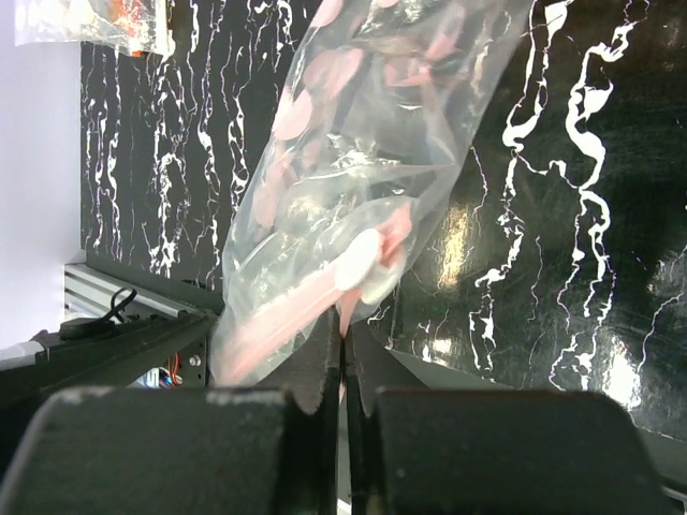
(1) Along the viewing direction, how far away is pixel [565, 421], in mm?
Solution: 33 mm
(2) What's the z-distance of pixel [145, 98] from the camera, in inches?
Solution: 22 in
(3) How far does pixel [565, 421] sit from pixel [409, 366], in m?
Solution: 0.33 m
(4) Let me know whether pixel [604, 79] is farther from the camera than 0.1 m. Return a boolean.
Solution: true
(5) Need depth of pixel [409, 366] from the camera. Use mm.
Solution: 352 mm
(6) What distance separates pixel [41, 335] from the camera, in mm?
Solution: 449 mm
